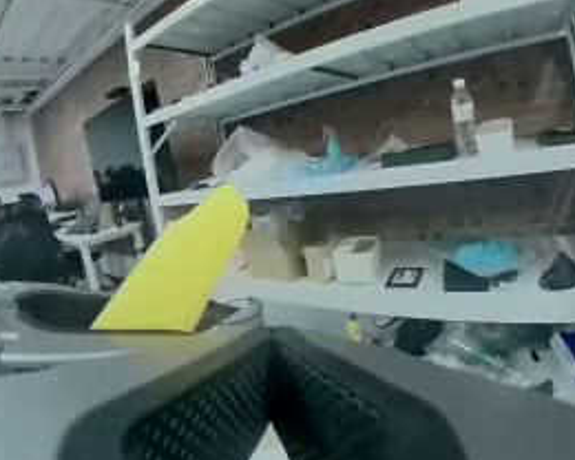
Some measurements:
Which of the two, point [352, 102] or point [217, 133], is further from the camera?
point [217, 133]
Which of the two, point [304, 21] or point [34, 1], is further from the camera?
point [34, 1]
Which of the two, point [270, 144] or point [323, 295], is further from the camera?
point [270, 144]
Give the depth of point [423, 5] relative to the camera.
4 feet
dist point [423, 5] to point [352, 102]?
2 feet
